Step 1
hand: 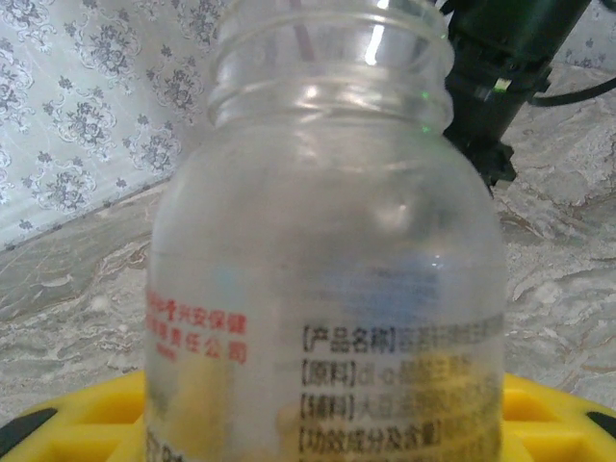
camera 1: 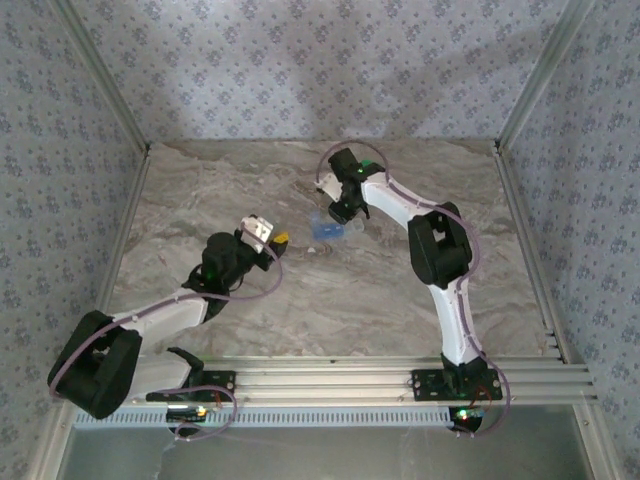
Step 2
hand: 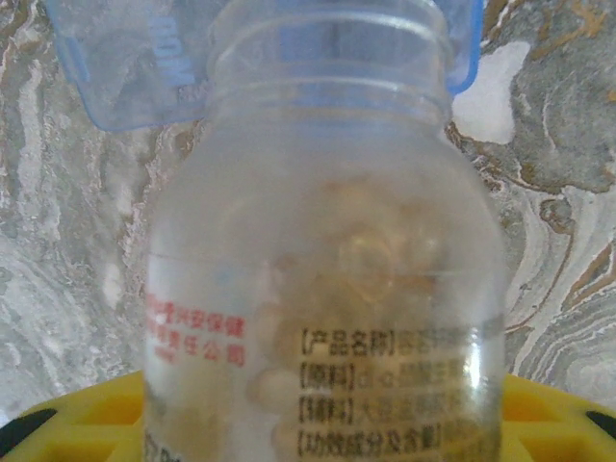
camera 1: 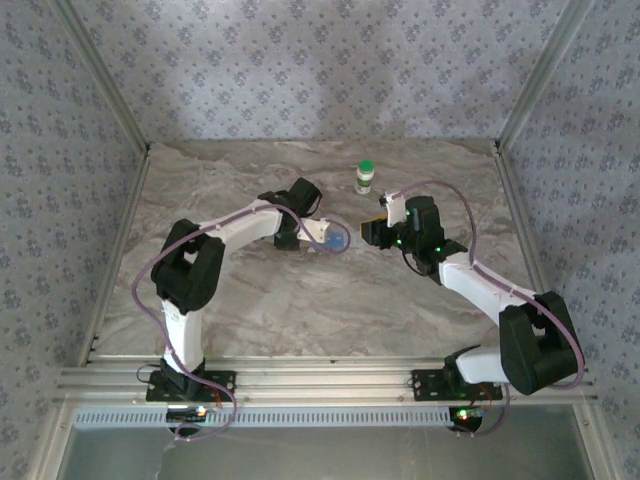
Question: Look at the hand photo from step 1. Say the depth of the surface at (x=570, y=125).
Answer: Roughly 45.9 cm from the viewpoint.

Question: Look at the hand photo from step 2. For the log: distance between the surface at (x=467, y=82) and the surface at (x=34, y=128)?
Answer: It comes to 16.4 cm.

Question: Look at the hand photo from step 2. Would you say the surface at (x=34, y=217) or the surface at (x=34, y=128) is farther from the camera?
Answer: The surface at (x=34, y=217).

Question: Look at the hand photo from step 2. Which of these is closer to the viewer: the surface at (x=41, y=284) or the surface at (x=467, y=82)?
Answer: The surface at (x=467, y=82) sits closer.

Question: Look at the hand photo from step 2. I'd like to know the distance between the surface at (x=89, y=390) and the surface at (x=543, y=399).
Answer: Straight line: 8.2 cm.

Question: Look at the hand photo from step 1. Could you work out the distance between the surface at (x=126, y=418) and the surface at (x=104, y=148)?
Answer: Just about 46.3 cm.

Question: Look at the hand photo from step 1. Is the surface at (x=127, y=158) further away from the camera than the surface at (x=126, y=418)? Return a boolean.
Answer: true

